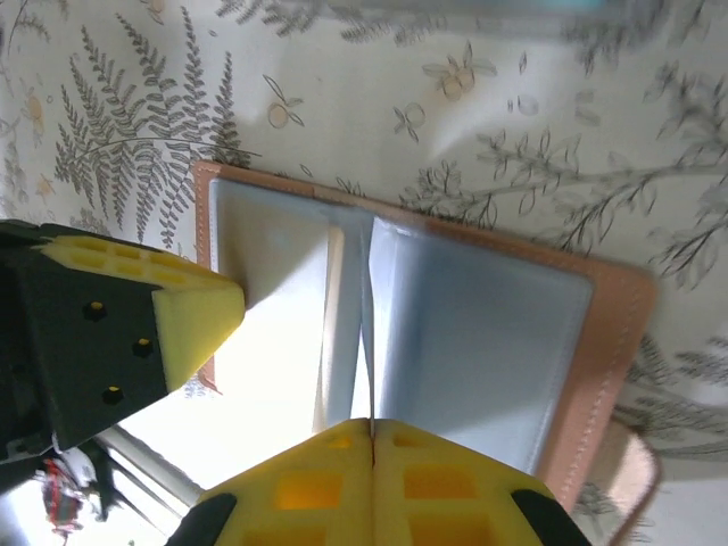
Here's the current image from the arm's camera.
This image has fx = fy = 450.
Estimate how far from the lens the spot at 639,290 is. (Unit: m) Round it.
0.10 m
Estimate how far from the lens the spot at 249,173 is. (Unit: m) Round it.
0.16 m
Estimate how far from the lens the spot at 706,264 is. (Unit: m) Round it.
0.10 m
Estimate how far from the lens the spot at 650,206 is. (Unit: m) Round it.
0.10 m
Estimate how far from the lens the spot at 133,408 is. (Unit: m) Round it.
0.14 m
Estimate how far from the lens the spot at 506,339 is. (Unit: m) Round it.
0.12 m
